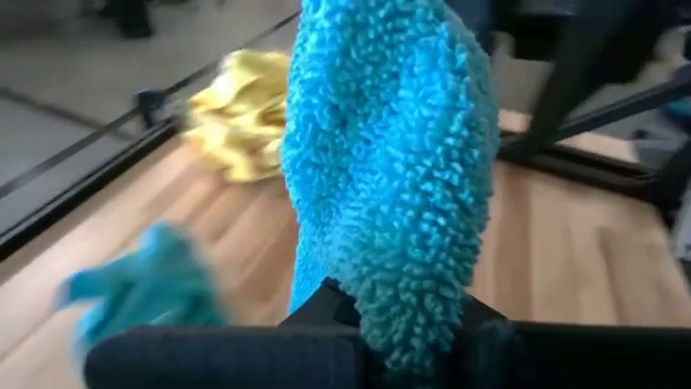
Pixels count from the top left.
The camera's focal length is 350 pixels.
The depth at the spot at 665,183 is 51.4 cm.
The range from the camera to the spot at 173,22 is 316.2 cm.
The spot at 648,307 sits 40.1 cm from the camera.
Between the spot at 89,35 and the spot at 455,97, the one closer to the camera is the spot at 455,97.
The camera is separated from the spot at 44,257 by 37.4 cm.
From the lens, the spot at 161,27 is about 303.2 cm away.
The Euclidean distance from the spot at 89,35 to the spot at 648,307 measures 370.0 cm.
